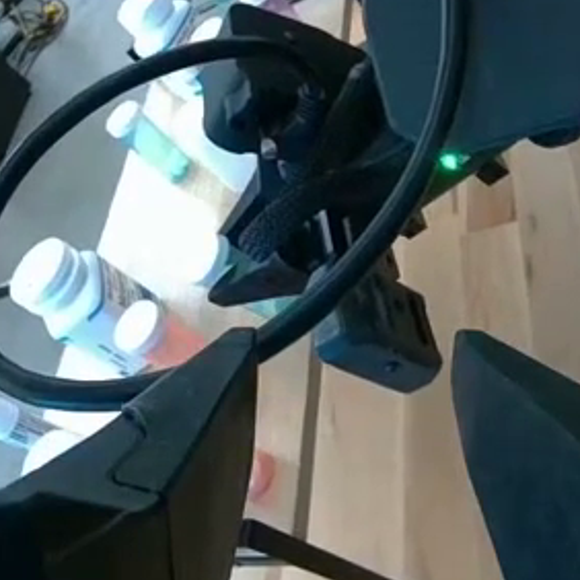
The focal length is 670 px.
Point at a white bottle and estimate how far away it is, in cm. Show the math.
Location: (66, 284)
Edges: (66, 342), (108, 264)
Size in the image = √((108 - 66)² + (342 - 264)²) = 89 px
Physical size ≈ 4.6 cm
Depth = focal length × physical size / size in the image = 670 × 4.6 / 89 = 34.6 cm
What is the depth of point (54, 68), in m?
3.466
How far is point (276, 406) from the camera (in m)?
0.322
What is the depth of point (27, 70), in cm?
368.7
